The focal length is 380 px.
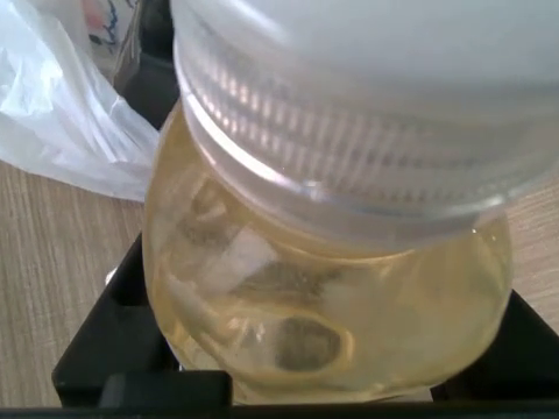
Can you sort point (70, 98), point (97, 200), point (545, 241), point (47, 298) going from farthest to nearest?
point (545, 241), point (97, 200), point (47, 298), point (70, 98)

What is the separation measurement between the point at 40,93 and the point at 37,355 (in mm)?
137

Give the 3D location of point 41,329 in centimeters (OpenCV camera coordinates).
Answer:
(-13.2, 6.7, 20.2)

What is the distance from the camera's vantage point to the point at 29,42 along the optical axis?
170 mm

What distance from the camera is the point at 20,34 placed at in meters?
0.17

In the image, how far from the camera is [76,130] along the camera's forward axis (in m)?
0.19

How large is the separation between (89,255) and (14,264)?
4.1 cm

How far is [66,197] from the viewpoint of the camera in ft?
0.79

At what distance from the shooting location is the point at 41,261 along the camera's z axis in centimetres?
21.6

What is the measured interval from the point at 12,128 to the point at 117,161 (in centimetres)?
5.6

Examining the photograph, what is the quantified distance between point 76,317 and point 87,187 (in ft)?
0.26

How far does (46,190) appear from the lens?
0.768 ft

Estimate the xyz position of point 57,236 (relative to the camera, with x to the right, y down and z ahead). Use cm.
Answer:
(-13.8, 1.7, 22.7)

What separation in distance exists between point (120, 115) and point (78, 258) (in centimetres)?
9.9

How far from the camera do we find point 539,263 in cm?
37.1

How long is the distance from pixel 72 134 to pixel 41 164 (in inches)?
1.60

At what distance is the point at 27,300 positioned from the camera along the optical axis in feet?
0.67

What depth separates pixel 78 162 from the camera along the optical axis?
20.6cm

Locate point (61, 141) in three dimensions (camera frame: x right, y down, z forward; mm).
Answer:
(-115, -36, 193)

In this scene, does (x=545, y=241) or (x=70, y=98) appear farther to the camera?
(x=545, y=241)

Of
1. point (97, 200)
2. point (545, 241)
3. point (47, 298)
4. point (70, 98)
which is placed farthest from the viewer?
point (545, 241)

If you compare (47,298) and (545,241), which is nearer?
(47,298)
